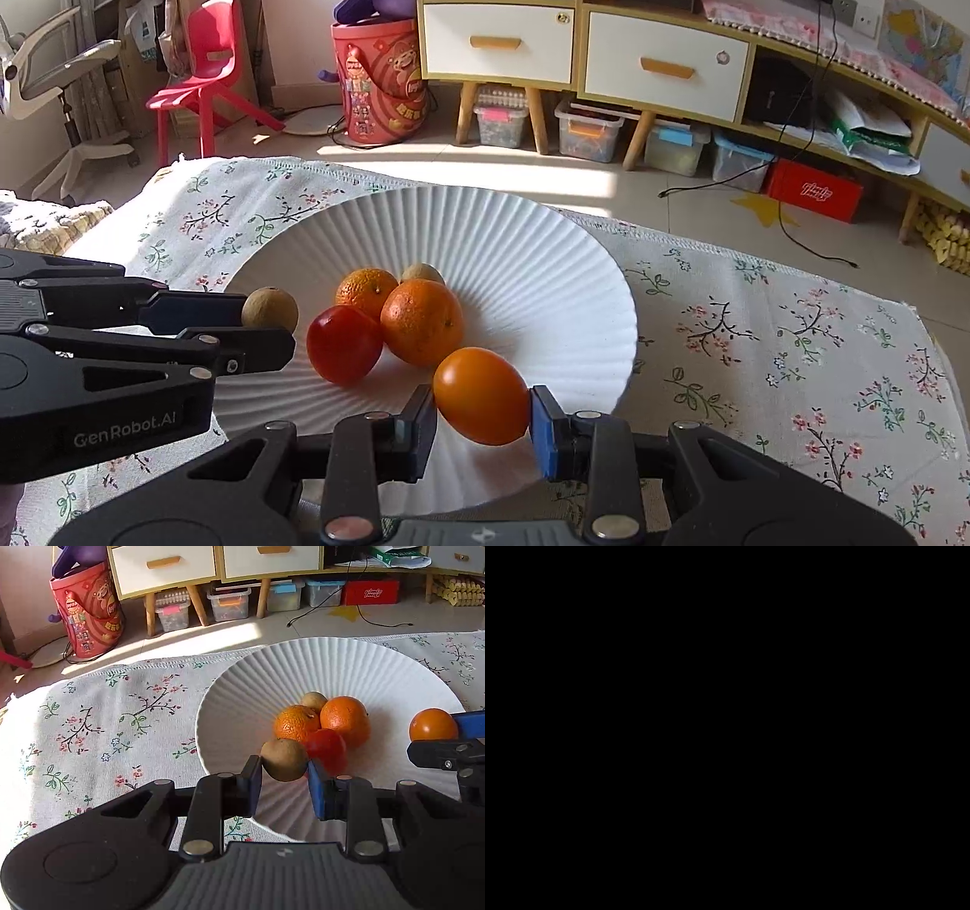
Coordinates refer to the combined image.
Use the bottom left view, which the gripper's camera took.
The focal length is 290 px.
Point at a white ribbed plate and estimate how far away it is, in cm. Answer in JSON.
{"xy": [254, 696], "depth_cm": 24.2}
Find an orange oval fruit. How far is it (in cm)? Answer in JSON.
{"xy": [433, 726], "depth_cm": 16.4}
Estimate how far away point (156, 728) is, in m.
0.245
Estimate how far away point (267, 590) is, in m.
1.072
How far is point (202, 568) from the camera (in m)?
0.917
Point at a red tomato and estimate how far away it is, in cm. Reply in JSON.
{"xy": [328, 748], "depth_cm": 17.7}
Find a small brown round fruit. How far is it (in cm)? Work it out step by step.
Pixel: (284, 759)
Opposite edges: (283, 782), (285, 738)
Apparent span = √((285 - 283)² + (782 - 738)²) = 44 px
Real span ≈ 2.3 cm
Distance = focal length · real span / apparent span = 290 · 2.3 / 44 = 15.2 cm
